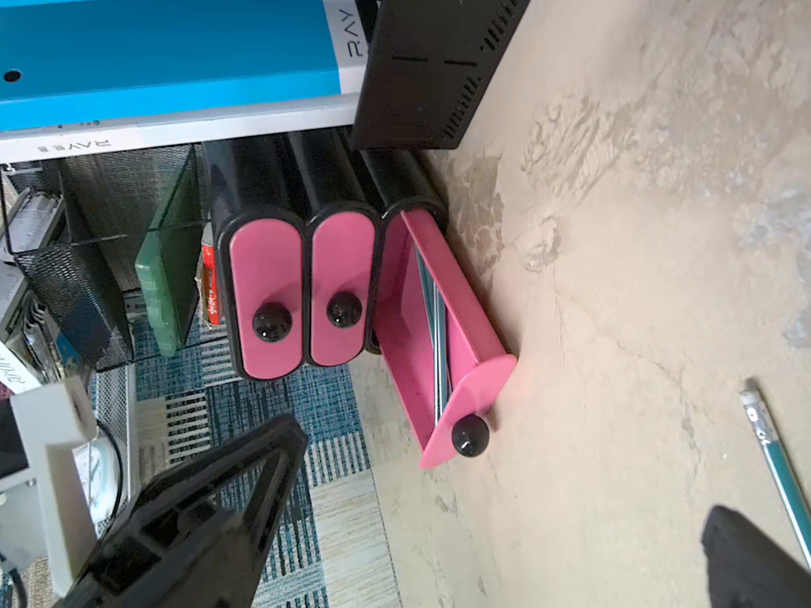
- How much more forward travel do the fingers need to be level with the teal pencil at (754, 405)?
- 3.4 in
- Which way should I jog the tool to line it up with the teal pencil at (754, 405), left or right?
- right
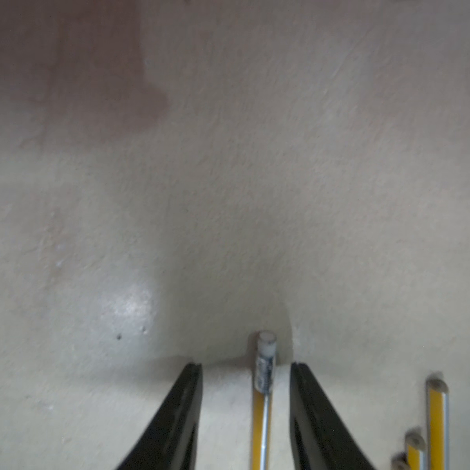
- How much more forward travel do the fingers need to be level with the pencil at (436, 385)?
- 0.3 in
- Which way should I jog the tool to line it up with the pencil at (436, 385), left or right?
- right
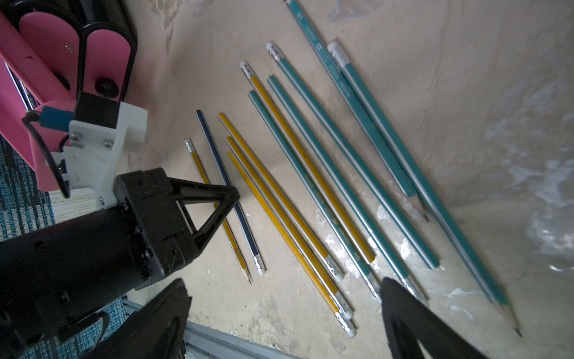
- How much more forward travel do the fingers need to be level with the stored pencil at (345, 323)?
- 1.3 in
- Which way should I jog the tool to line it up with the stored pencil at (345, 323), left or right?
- right
